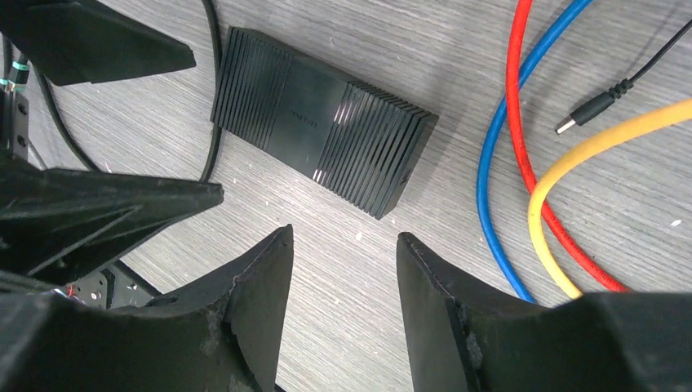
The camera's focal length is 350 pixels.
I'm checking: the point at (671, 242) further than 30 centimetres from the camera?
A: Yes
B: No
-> B
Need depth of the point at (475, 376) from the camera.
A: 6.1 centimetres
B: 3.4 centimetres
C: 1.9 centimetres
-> A
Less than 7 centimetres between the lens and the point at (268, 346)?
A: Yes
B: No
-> B
